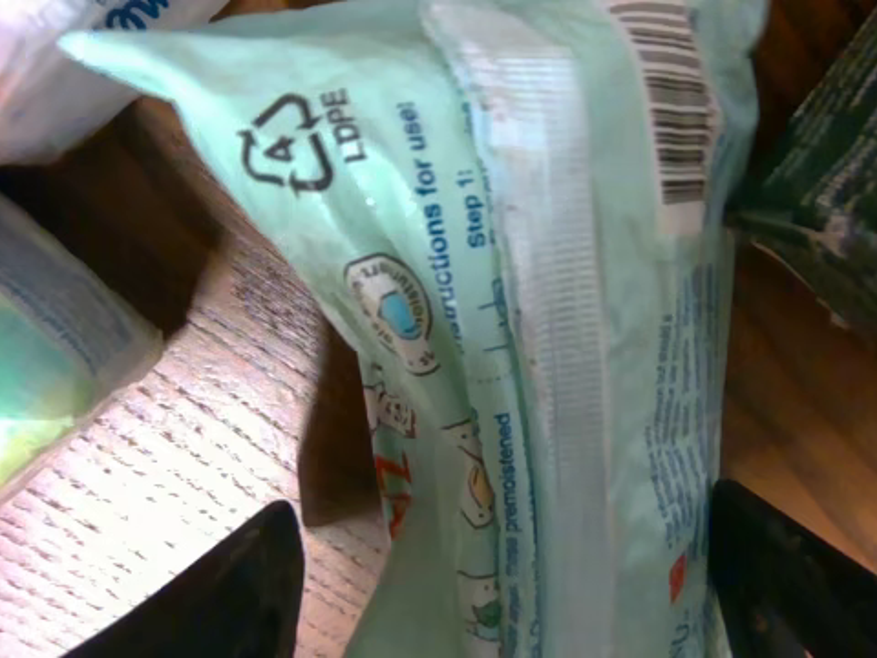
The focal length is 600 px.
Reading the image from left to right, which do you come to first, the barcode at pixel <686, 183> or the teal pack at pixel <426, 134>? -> The teal pack
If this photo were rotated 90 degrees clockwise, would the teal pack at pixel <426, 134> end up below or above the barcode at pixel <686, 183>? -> Above
